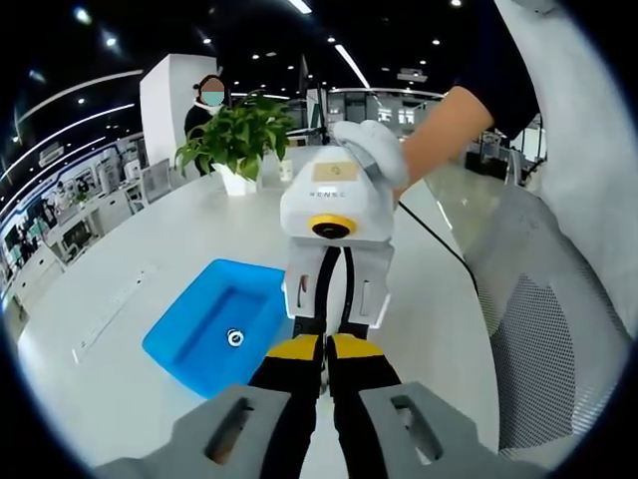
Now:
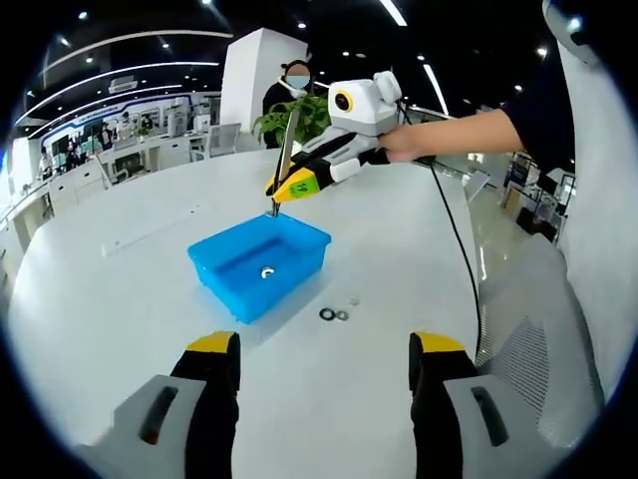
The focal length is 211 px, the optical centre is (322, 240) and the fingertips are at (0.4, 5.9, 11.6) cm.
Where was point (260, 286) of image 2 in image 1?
[232, 360]
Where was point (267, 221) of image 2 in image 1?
[212, 272]
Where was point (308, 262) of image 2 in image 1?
[272, 311]
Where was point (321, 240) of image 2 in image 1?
[276, 279]
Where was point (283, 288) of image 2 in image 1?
[258, 355]
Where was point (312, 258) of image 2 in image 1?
[274, 305]
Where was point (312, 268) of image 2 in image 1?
[279, 317]
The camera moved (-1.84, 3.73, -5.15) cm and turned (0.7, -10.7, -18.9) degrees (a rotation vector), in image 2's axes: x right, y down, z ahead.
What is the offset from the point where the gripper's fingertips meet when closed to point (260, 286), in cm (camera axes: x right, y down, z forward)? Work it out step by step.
In image 1: (232, 360)
Lens distortion: too large to triangulate
Depth ≈ 20.6 cm
Right of the camera ≈ -6.4 cm
Down from the camera ≈ 4.7 cm
From the fingertips = (right, down, depth) − fingertips = (-6.4, 4.7, 20.6) − (0.4, 5.9, 11.6) = (-6.8, -1.2, 9.0) cm
If I closed now, would that point be between the fingertips? no
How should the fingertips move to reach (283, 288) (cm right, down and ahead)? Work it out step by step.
In image 1: (258, 355)
Lens distortion: too large to triangulate
Depth ≈ 24.9 cm
Right of the camera ≈ -4.8 cm
Down from the camera ≈ 5.8 cm
From the fingertips = (right, down, depth) − fingertips = (-4.8, 5.8, 24.9) − (0.4, 5.9, 11.6) = (-5.2, -0.1, 13.3) cm
If I closed now, would that point be between the fingertips? no
